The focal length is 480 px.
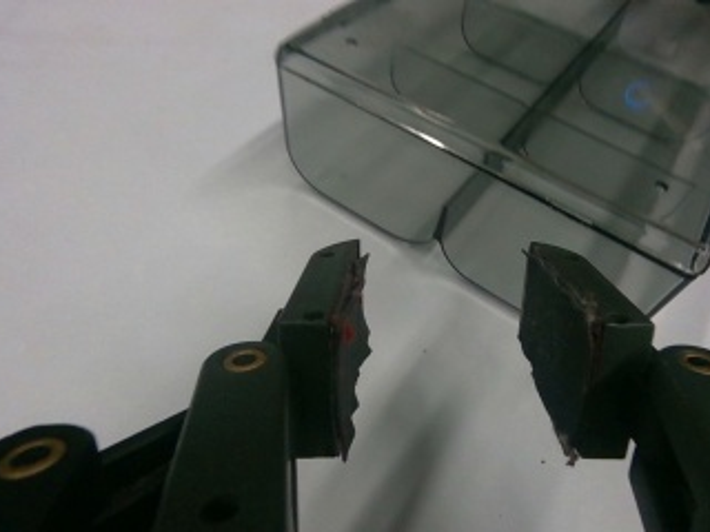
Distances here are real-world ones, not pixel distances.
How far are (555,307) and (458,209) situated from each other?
55 mm

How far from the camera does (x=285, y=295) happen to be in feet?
0.477

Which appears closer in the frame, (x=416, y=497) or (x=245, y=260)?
(x=416, y=497)

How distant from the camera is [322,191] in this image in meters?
0.167

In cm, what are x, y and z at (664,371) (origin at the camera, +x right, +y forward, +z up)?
(4.3, 6.3, -1.5)

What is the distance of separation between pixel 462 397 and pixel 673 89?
19.7 cm

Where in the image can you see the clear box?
(637, 98)

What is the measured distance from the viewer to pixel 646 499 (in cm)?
6.5

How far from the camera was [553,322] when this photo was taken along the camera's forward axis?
0.271 feet

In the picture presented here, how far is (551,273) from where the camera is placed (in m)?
0.084

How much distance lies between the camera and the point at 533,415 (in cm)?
12.6

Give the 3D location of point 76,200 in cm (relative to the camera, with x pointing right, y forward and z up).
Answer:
(-9.0, 16.4, 2.1)

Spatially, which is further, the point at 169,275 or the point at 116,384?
the point at 169,275

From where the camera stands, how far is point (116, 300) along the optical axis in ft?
0.468

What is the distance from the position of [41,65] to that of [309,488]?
20.0cm

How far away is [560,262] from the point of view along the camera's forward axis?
0.087m

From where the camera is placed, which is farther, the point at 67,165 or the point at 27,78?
the point at 27,78

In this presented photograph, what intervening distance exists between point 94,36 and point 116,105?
5.2 centimetres
